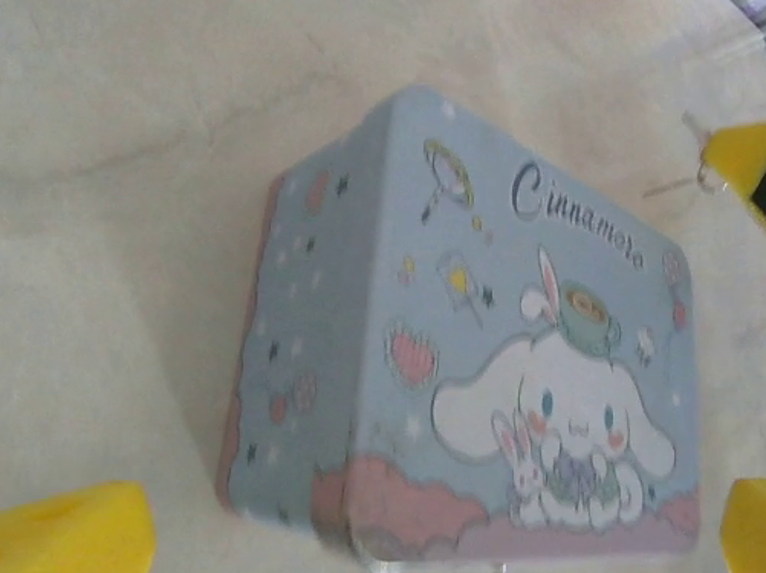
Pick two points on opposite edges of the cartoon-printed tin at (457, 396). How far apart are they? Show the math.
Physical span: about 12.8 cm
Edges: (457, 107), (457, 564)
Apparent span = 564 - 107 = 457 px
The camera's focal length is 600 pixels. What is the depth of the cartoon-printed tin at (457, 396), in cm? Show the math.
Distance from the camera = focal length * physical span / apparent span = 600 * 12.8 / 457 = 16.8 cm
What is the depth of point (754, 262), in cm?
53.9
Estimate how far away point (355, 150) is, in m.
0.17
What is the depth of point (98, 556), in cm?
8.0
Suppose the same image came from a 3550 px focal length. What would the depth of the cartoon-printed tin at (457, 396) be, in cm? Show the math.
Distance from the camera = focal length * physical span / apparent span = 3550 * 12.8 / 457 = 99.4 cm
